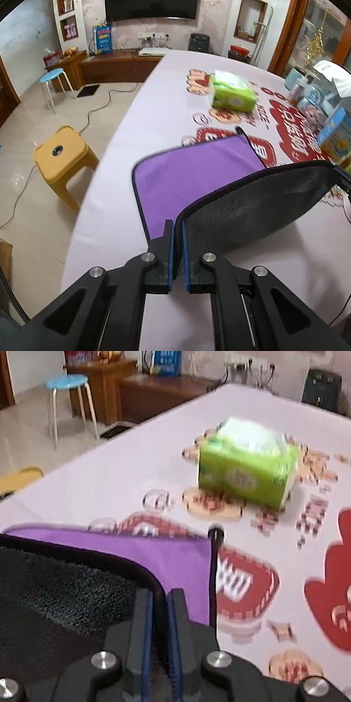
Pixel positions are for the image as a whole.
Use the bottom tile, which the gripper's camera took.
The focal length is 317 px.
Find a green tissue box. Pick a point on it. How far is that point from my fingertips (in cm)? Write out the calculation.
Where the fingertips would meet: at (161, 602), depth ≈ 12.9 cm
Green tissue box: at (247, 466), depth ≈ 42.1 cm
Forward = object depth − fingertip depth = 42.1 − 12.9 = 29.2 cm
Right of the fingertips ≈ 12.1 cm
Down from the fingertips ≈ -10.3 cm
Straight-line distance = √(forward² + right² + down²) = √(29.2² + 12.1² + (-10.3)²) = 33.2 cm
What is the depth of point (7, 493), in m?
1.004
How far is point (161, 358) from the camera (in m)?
2.306
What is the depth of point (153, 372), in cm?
238.8
